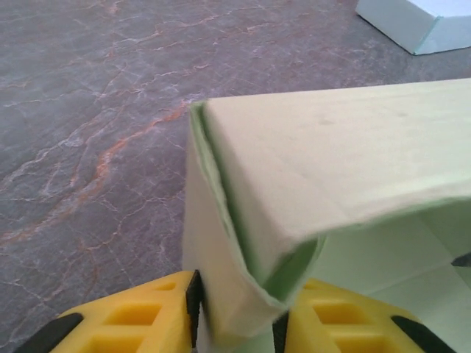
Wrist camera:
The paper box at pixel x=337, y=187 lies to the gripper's right.
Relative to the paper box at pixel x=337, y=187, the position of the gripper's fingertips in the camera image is lower.
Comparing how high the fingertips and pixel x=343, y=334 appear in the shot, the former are higher.
